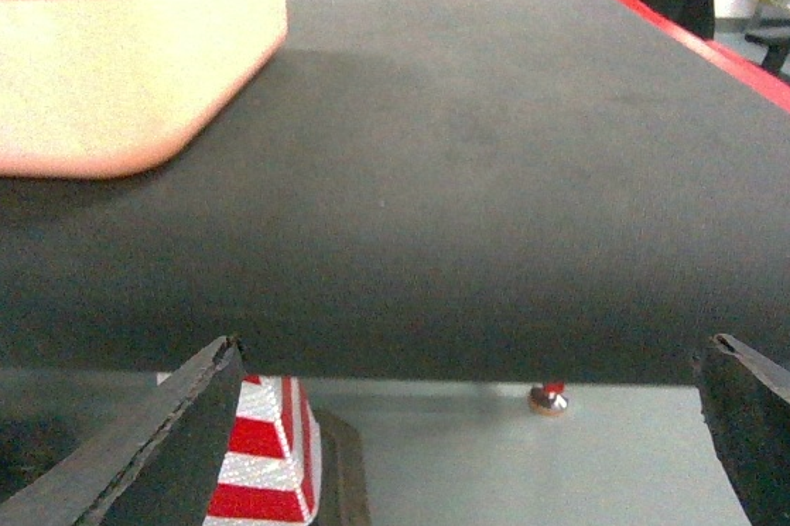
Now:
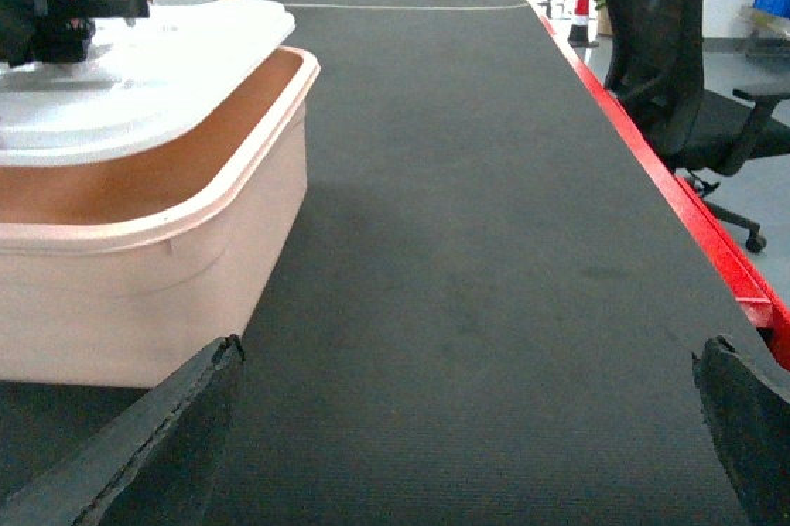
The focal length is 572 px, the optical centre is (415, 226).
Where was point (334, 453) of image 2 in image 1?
[305, 236]
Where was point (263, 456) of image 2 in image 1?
[213, 238]
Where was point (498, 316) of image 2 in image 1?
[512, 128]
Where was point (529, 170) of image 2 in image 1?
[540, 37]
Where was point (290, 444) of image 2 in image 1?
[249, 229]
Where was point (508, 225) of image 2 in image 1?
[519, 69]
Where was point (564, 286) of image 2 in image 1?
[589, 109]
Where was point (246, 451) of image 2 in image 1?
[191, 234]
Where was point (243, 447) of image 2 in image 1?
[188, 231]
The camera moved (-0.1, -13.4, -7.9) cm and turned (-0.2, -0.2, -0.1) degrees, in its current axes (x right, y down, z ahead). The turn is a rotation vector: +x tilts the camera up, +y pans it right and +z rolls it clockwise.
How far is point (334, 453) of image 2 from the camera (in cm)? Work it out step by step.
In image 1: (305, 236)
Lens distortion: small
Corrected for the turn = (305, 236) rotated by (0.2, 0.2, 0.1) degrees = (307, 234)
Disparity in y = 234 - 453 = -219 px
Pixels from centre = 234 - 226 = 8 px
Depth = (focal length * move down - pixels from centre * move ahead) / disparity = (572 * (-13.4) - 8 * (-7.9)) / (-219) = (-7664.8 - (-63.2)) / (-219) = -7601.6 / (-219) = 34.7 cm
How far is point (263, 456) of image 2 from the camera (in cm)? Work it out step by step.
In image 1: (213, 238)
Lens distortion: small
Corrected for the turn = (213, 238) rotated by (0.2, 0.2, 0.1) degrees = (215, 236)
Disparity in y = 236 - 456 = -220 px
Pixels from centre = 236 - 226 = 10 px
Depth = (focal length * move down - pixels from centre * move ahead) / disparity = (572 * (-13.4) - 10 * (-7.9)) / (-220) = (-7664.8 - (-79)) / (-220) = -7585.8 / (-220) = 34.5 cm
